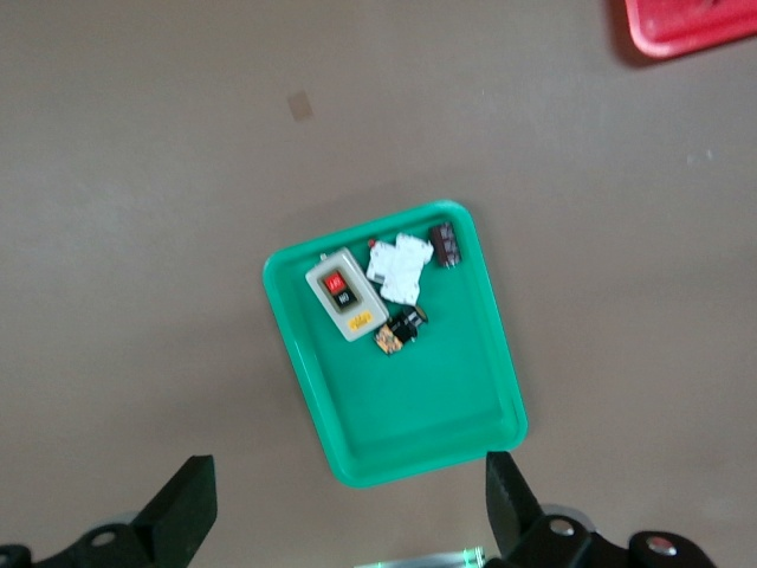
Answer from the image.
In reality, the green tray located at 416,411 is 26 centimetres wide.
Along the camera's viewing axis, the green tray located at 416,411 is 61 centimetres out.
